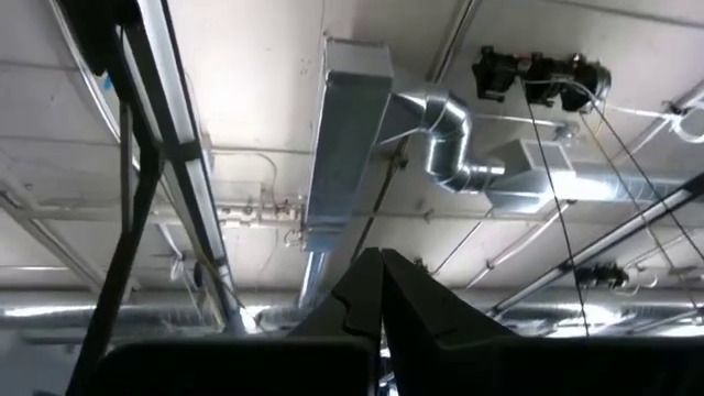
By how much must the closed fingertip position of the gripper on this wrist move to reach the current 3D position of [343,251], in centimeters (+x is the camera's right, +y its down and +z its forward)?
(-5.9, 49.8, 352.6)

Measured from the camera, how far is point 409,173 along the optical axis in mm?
2809

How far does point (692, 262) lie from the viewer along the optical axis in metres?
3.876

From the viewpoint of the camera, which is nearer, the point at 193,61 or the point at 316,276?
the point at 193,61

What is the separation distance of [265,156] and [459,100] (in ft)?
4.489

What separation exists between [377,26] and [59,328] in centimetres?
426.4

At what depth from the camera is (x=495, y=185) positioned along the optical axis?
238.4 centimetres

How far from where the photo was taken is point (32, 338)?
3.901 metres

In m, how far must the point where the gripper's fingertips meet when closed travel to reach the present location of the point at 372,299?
0.037

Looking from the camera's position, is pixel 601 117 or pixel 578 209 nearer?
pixel 601 117

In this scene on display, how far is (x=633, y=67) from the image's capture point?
82.06 inches

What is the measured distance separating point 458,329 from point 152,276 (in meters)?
4.230

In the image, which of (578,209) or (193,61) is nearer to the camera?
(193,61)

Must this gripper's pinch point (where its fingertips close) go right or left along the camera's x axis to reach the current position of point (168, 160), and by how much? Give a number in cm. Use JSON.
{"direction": "left", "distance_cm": 78.4}

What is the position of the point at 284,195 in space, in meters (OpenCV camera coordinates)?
(-0.523, -0.040, 2.934)

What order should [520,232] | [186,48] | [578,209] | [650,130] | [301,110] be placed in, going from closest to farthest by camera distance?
[186,48]
[301,110]
[650,130]
[578,209]
[520,232]

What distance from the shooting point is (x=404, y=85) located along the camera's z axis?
1.905 m

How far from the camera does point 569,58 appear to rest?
6.650 ft

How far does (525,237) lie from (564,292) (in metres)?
1.126

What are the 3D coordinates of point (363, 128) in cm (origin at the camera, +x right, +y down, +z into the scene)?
(8.2, -39.3, 196.1)

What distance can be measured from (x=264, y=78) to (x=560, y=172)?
1918mm

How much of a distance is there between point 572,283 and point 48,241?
517.2 centimetres

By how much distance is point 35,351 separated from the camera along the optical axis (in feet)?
12.680

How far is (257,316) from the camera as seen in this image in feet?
12.315

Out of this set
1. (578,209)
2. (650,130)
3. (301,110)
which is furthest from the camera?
(578,209)

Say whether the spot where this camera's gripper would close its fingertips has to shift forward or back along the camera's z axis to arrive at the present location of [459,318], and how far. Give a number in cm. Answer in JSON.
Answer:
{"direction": "back", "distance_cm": 4.5}

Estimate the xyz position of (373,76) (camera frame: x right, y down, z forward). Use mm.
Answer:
(119, -592, 1715)
